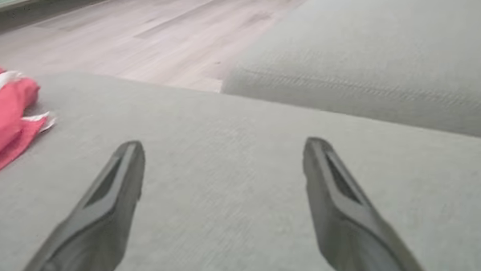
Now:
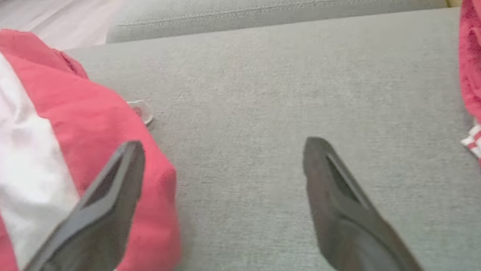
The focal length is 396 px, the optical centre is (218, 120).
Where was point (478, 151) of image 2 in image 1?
out of view
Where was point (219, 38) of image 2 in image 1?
[392, 142]
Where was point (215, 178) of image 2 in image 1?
out of view
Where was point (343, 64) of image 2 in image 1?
out of view
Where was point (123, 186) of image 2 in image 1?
on the gripper
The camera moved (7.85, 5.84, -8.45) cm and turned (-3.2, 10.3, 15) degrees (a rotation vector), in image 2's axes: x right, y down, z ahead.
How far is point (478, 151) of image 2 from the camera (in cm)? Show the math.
In image 1: out of view, so can't triangulate
Depth by eye: about 20.1 cm
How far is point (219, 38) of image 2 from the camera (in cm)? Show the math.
In image 1: (392, 142)
Lens distortion: small
Corrected for the turn = (392, 142) rotated by (3.2, -10.3, -15) degrees = (310, 85)
Shift in x = 310 - 219 = 91 px
Pixels from centre = 310 - 218 = 92 px
Depth = (focal length * move right - pixels from centre * move ahead) / shift = (396 * 7.85 - 92 * (-8.45)) / 91 = (3108.6 - (-777.4)) / 91 = 3886 / 91 = 42.7 cm
